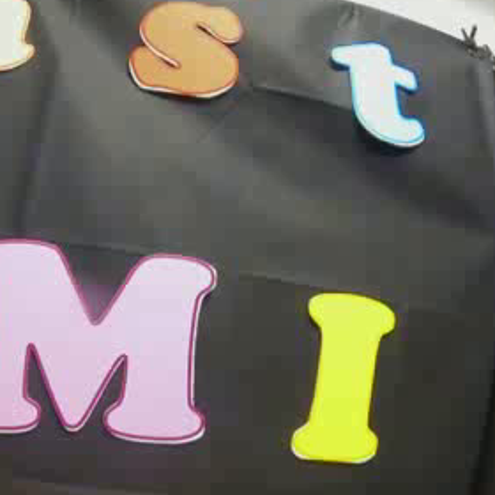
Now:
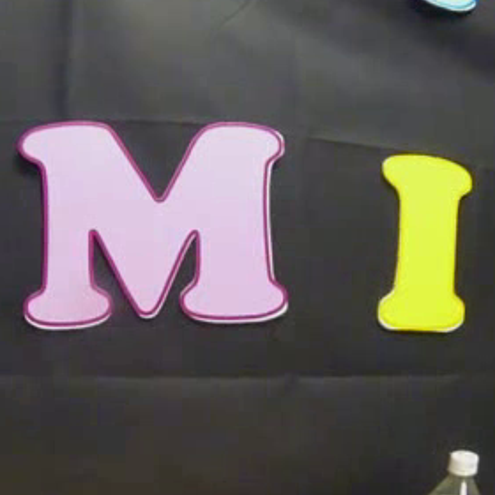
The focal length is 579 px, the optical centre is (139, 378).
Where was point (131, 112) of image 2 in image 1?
[81, 235]
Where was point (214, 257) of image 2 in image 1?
[139, 381]
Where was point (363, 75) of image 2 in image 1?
[303, 213]
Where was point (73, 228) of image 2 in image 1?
[13, 341]
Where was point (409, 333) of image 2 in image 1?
[320, 462]
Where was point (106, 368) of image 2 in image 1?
[30, 471]
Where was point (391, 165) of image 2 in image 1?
[317, 303]
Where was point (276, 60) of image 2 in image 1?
[223, 196]
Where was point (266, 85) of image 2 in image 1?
[210, 218]
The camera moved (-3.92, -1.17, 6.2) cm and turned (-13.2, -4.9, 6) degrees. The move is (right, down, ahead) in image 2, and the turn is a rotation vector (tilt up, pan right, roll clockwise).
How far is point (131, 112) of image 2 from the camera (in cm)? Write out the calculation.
Match in image 1: (81, 235)
Lens distortion: too large to triangulate
Depth by eye ≈ 69.8 cm
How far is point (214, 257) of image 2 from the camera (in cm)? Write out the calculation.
Match in image 1: (139, 381)
Lens distortion: too large to triangulate
Depth by eye ≈ 75.0 cm
